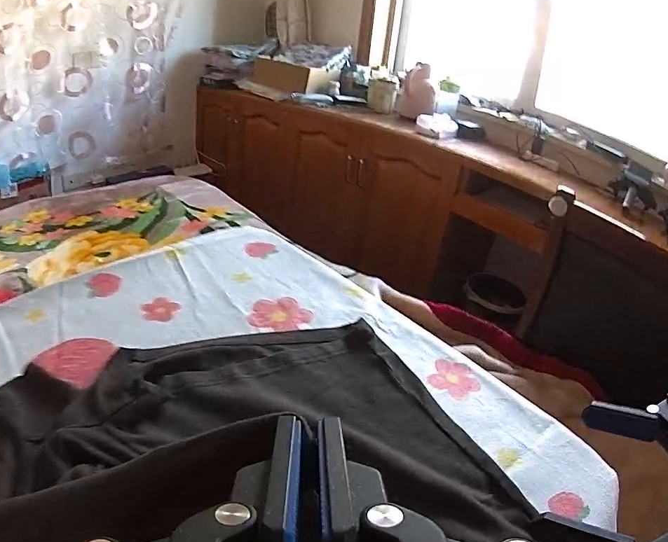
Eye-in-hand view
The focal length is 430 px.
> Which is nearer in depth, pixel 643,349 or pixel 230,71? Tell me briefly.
Pixel 643,349, by the look of it.
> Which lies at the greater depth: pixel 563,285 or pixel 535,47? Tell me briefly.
Looks like pixel 535,47.
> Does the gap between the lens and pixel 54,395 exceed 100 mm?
Yes.
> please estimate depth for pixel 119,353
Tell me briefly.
Depth: 265 mm.
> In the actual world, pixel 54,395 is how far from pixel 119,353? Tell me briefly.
Somewhere around 57 mm.
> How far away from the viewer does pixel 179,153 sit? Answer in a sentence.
Pixel 179,153 sits about 1869 mm away.
